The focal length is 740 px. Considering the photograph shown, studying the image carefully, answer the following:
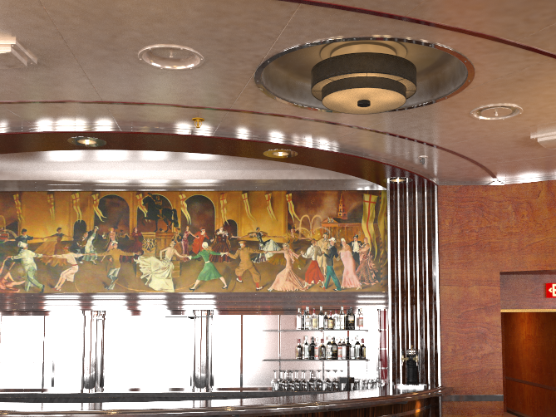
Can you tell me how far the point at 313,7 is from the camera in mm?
4461

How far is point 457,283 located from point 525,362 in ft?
19.3

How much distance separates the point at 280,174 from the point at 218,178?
0.81 m

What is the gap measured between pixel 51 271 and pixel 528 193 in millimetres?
6148

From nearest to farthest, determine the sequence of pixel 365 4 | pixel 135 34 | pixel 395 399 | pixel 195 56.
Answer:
1. pixel 365 4
2. pixel 135 34
3. pixel 195 56
4. pixel 395 399

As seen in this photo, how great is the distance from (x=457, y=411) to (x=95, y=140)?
17.3 feet

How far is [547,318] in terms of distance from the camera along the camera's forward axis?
12.6 meters

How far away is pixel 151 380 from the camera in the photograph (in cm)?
955

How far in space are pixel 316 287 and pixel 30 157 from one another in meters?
3.83

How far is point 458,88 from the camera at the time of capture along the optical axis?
5802 millimetres

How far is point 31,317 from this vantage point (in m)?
9.78

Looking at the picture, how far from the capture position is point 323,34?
4.84m

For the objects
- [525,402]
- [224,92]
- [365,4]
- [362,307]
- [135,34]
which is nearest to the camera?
[365,4]

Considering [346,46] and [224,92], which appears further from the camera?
[224,92]

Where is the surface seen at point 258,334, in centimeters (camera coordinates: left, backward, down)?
(25, -958, 165)

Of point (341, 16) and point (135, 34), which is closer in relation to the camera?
point (341, 16)

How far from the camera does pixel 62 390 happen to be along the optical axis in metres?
9.59

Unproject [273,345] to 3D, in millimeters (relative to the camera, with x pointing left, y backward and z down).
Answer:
(66, -9544, 1795)

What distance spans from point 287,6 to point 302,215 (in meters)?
5.32

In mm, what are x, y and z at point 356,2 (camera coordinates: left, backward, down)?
(-460, -4382, -1198)

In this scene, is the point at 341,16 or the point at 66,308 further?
the point at 66,308

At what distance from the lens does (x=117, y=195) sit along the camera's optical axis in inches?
385

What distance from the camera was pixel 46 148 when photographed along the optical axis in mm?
7581
